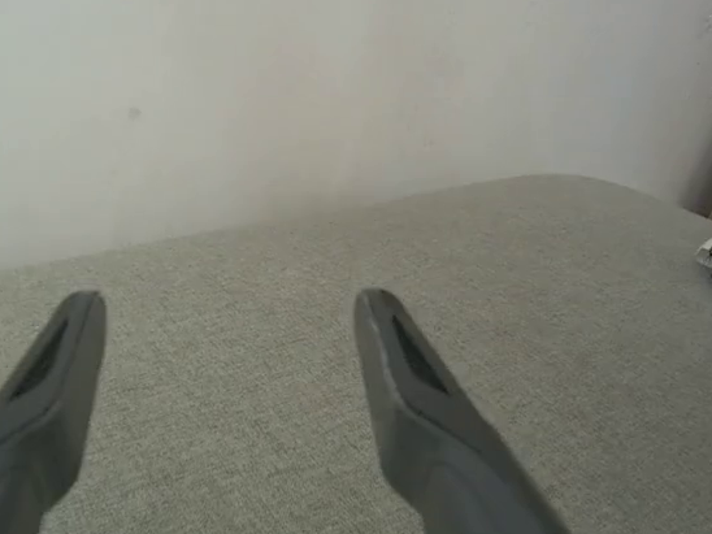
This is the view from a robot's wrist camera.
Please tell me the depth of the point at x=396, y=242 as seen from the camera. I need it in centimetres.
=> About 41.6 centimetres from the camera.
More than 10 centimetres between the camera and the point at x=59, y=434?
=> No.
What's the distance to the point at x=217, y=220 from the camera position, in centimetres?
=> 54.6 centimetres, roughly.
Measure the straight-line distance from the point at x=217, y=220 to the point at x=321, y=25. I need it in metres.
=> It comes to 0.184 metres.
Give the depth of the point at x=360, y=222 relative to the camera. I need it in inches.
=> It's 17.3 inches away.
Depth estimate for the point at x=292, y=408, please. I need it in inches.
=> Depth: 10.0 inches.
